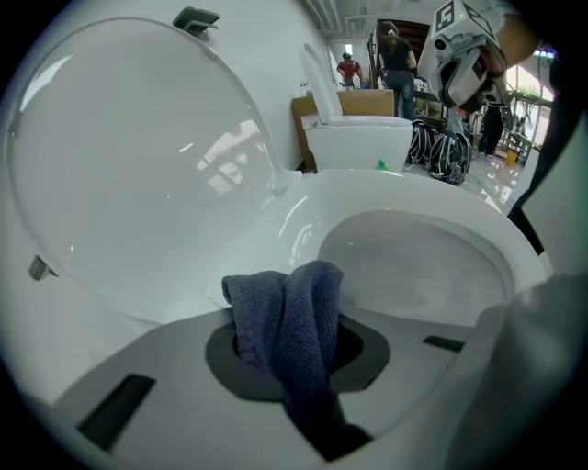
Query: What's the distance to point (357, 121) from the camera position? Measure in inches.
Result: 23
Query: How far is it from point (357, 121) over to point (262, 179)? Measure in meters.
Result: 0.72
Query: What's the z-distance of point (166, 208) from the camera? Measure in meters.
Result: 0.11
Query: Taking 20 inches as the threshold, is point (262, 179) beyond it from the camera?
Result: Nope
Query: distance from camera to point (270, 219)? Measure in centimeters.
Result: 19
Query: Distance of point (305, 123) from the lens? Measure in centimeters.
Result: 70
